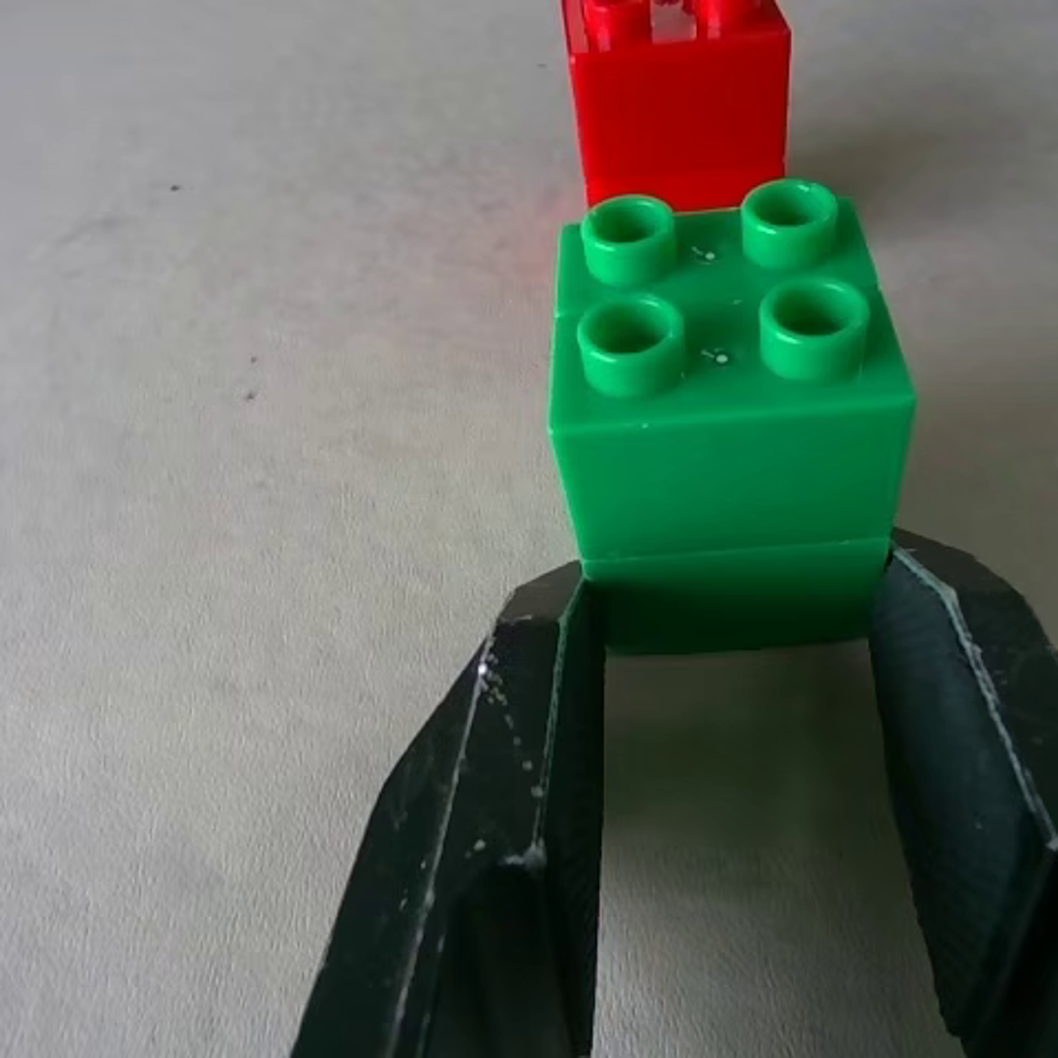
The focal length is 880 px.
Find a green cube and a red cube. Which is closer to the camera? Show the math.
Green cube: pixel (735, 395), depth ≈ 7.7 cm
Red cube: pixel (677, 78), depth ≈ 11.9 cm
Comparison: 7.7 < 11.9
Answer: green cube
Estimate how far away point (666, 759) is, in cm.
9.4
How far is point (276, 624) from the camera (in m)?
0.111
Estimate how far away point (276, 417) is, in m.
0.136
